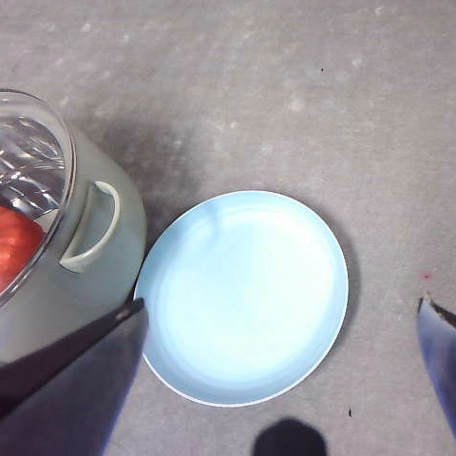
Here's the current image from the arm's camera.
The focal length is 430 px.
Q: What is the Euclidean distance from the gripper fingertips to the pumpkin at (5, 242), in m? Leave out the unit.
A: 0.324
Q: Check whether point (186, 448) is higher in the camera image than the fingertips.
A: no
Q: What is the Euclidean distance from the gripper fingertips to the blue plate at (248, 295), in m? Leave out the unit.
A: 0.276
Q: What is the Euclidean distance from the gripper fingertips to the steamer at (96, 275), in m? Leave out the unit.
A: 0.268
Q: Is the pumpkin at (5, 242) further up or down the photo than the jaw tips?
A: up
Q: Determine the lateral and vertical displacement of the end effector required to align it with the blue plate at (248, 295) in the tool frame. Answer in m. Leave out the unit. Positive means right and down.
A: [-0.032, 0.135]
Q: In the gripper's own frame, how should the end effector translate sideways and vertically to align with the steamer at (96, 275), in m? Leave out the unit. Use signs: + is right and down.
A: [-0.153, 0.093]
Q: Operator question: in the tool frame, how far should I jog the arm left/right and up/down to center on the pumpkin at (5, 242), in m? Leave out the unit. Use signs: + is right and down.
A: [-0.231, 0.070]
